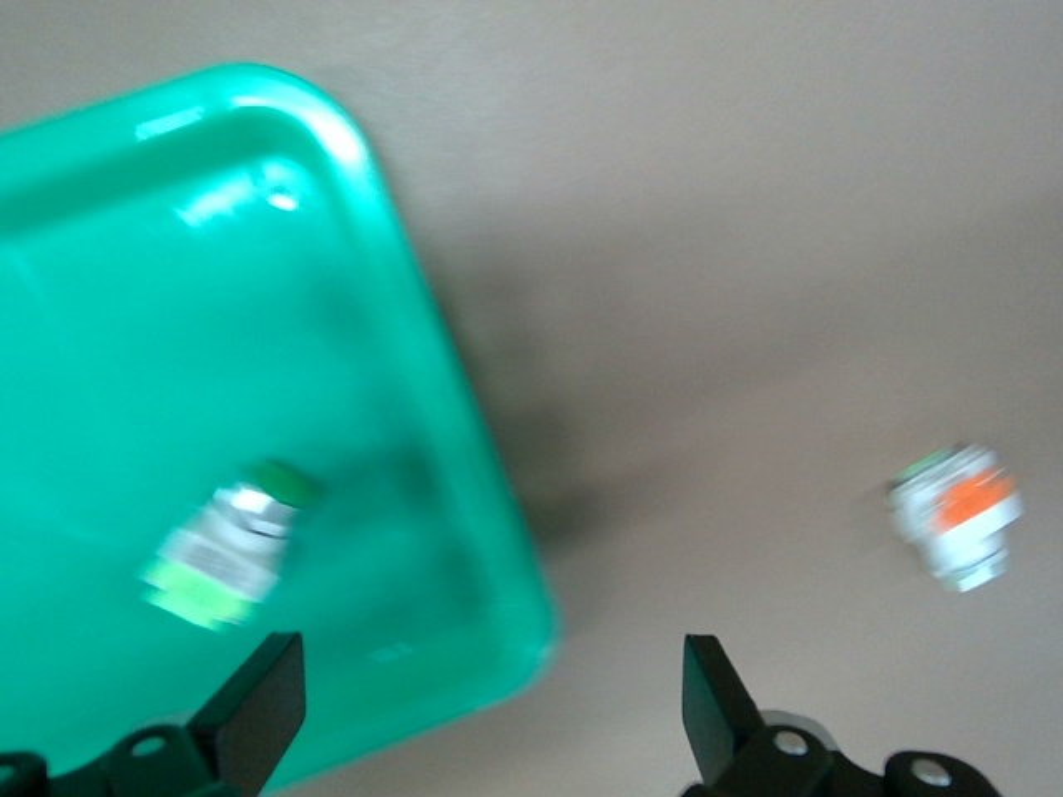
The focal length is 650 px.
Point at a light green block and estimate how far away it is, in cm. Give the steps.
Position in the image: (225, 548)
Edges: (184, 619), (281, 466)
Apparent size = sqrt((281 - 184)**2 + (619 - 466)**2) = 181 px
True size ~ 6.7 cm
Depth = focal length * true size / apparent size = 650 * 6.7 / 181 = 24.1 cm
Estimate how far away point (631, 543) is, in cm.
30.9
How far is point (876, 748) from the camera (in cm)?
38.7
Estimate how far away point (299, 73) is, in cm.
22.1
